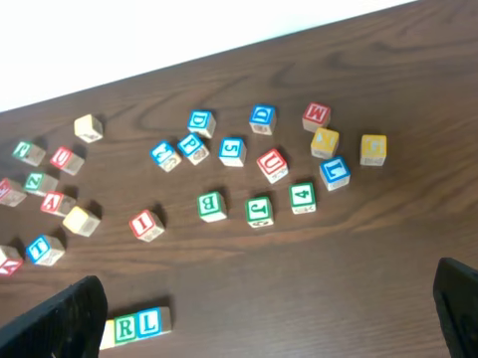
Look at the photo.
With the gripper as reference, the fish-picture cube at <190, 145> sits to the left.
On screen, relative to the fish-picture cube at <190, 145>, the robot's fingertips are lower.
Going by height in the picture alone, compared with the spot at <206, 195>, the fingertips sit lower.
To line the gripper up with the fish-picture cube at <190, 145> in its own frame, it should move 0.10 m to the left and 0.08 m down.
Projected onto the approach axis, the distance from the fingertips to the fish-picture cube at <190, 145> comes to 0.37 m.
